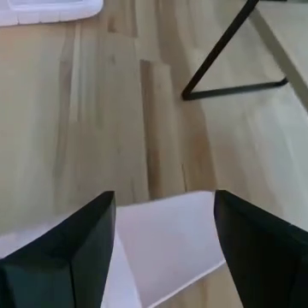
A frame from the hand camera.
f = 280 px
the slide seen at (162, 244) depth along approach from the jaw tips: 114 mm.
